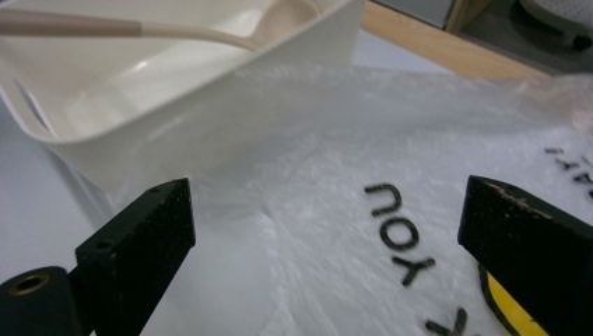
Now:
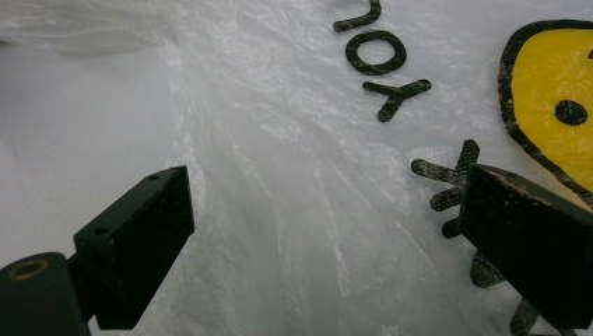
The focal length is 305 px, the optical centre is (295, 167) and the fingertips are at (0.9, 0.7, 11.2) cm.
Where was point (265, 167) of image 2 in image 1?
[336, 321]
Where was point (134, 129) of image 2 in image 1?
[245, 281]
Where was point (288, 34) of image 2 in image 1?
[342, 216]
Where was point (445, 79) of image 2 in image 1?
[444, 258]
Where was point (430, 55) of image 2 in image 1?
[434, 239]
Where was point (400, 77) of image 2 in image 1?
[415, 254]
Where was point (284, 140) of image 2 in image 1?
[344, 302]
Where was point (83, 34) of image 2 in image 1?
[204, 202]
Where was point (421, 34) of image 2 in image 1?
[428, 222]
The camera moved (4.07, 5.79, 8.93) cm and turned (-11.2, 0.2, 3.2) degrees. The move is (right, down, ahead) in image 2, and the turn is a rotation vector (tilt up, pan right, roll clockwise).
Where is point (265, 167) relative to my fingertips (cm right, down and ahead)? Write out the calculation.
In image 1: (336, 321)
Lens distortion: small
With the camera's turn undone = (336, 321) rotated by (11.2, -0.2, -3.2) degrees = (338, 250)
Parallax in y = 250 - 167 = 83 px
Pixels from centre = 250 - 167 = 83 px
Depth = (focal length * move down - pixels from centre * move ahead) / parallax = (305 * 5.79 - 83 * 8.93) / 83 = (1765.95 - 741.19) / 83 = 1024.76 / 83 = 12.3 cm
Right of the camera = (x - centre x) * depth / focal length = (265 - 295) * 12.3 / 305 = -1.2 cm
Down from the camera = (y - centre y) * depth / focal length = (167 - 167) * 12.3 / 305 = 0.0 cm
Offset = (right, down, depth) - fingertips = (-1.2, 0.0, 12.3) - (0.9, 0.7, 11.2) = (-2.1, -0.7, 1.1) cm
Between the fingers? maybe
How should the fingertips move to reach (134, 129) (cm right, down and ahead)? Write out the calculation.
In image 1: (245, 281)
Lens distortion: small
With the camera's turn undone = (245, 281) rotated by (11.2, -0.2, -3.2) degrees = (251, 219)
Parallax in x = 251 - 134 = 117 px
Pixels from centre = 251 - 295 = -44 px
Depth = (focal length * move right - pixels from centre * move ahead) / parallax = (305 * 4.07 - (-44) * 8.93) / 117 = (1241.35 - (-392.92)) / 117 = 1634.27 / 117 = 14.0 cm
Right of the camera = (x - centre x) * depth / focal length = (134 - 295) * 14.0 / 305 = -7.4 cm
Down from the camera = (y - centre y) * depth / focal length = (129 - 167) * 14.0 / 305 = -1.7 cm
Offset = (right, down, depth) - fingertips = (-7.4, -1.7, 14.0) - (0.9, 0.7, 11.2) = (-8.3, -2.4, 2.8) cm
Between the fingers? no
